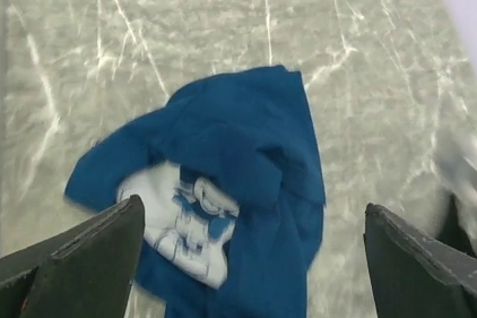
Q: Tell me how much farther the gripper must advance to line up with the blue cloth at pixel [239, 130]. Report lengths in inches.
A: About 7.9 inches
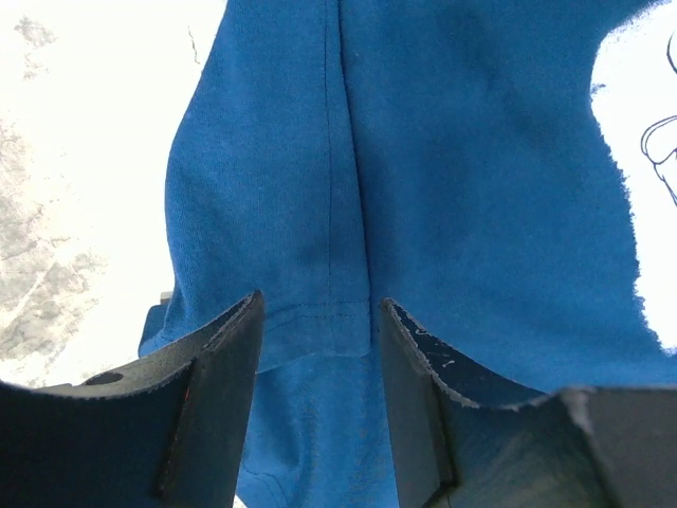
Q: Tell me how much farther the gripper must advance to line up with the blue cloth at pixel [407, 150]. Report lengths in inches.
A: About 2.3 inches
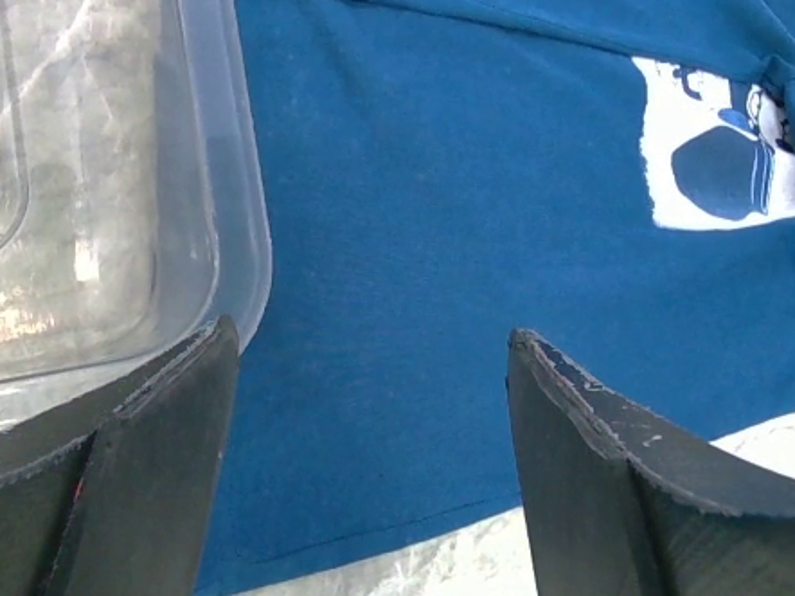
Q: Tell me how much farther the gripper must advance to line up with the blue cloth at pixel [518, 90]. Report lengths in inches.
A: About 8.5 inches
